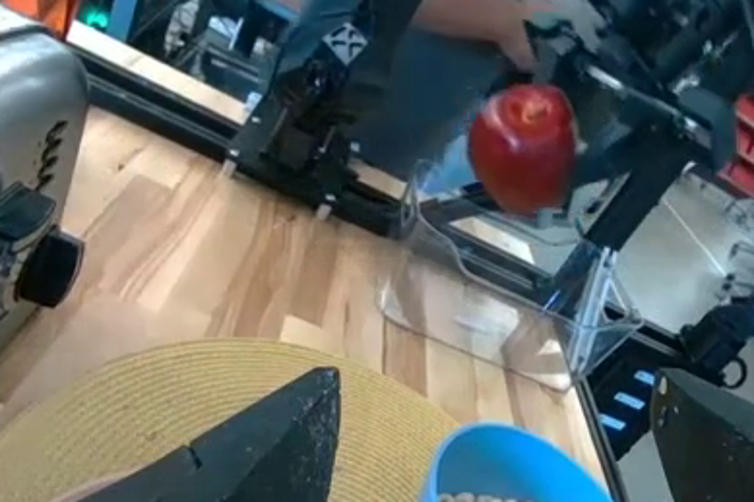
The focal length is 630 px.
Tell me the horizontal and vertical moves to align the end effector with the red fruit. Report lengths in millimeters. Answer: right 37 millimetres / up 8 millimetres
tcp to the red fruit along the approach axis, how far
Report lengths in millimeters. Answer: 307 millimetres
